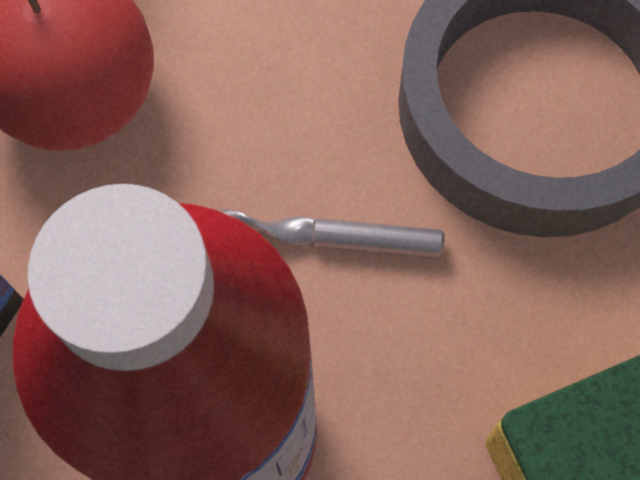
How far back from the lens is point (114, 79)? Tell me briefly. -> Around 32.2 cm.
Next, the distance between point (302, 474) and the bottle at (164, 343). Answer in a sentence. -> It's about 14.1 cm.
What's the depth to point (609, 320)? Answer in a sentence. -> That's 33.7 cm.
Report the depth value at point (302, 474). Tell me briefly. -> 30.5 cm.
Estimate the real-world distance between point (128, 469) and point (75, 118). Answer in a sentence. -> I get 14.7 cm.
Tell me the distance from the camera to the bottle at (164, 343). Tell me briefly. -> Close to 17.5 cm.
